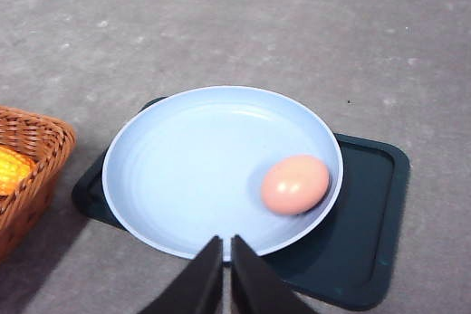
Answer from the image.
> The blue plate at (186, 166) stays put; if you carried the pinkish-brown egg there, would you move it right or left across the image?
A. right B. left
B
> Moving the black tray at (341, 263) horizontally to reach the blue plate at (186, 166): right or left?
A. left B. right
A
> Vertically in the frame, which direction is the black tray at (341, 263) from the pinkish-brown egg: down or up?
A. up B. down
B
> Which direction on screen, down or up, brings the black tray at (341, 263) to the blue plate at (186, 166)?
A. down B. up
B
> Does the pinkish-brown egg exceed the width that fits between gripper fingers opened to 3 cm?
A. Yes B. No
A
